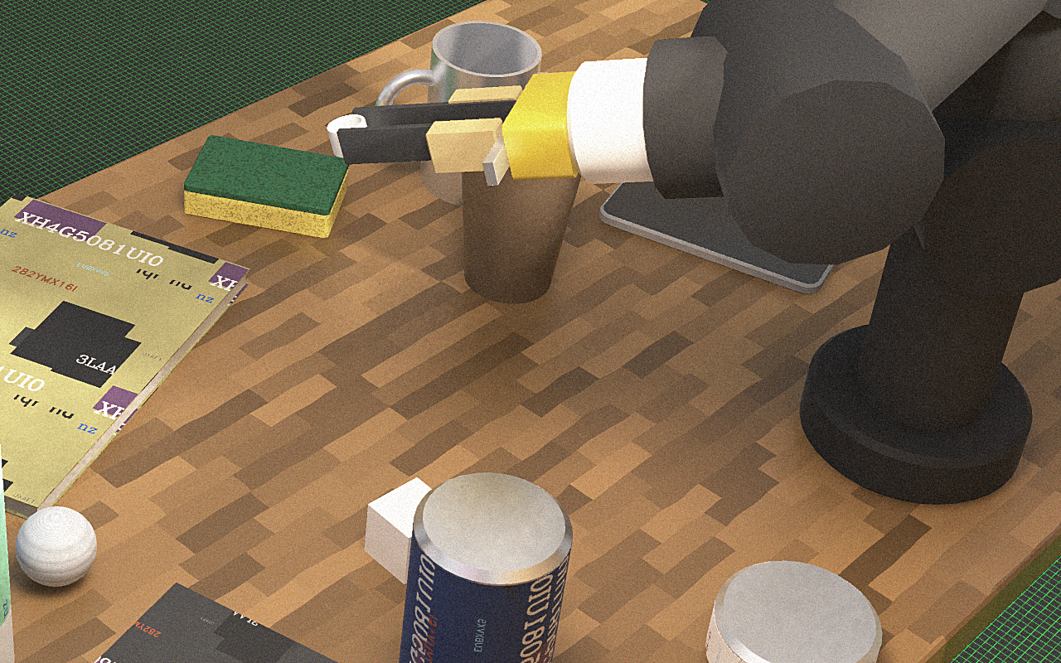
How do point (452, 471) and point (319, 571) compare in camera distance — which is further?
point (452, 471)

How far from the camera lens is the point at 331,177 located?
128.9cm

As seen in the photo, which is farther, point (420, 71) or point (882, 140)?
point (420, 71)

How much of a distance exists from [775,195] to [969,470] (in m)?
0.293

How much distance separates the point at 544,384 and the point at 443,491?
0.835 ft

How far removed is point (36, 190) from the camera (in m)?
2.695

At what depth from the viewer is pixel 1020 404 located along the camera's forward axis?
3.820 ft

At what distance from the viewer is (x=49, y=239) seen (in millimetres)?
1225

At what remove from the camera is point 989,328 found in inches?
43.18

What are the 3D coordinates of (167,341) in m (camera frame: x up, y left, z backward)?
(-0.006, 0.209, -1.160)

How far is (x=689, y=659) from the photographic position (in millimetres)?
1025

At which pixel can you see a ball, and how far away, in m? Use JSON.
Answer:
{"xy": [55, 546], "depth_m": 0.992}

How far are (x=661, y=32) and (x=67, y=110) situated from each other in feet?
4.990

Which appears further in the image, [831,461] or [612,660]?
[831,461]

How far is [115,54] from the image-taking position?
9.807 ft

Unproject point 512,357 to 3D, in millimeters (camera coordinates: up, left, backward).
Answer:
(-16, 11, -1204)

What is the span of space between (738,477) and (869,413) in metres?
0.082

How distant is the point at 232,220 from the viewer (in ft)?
4.190
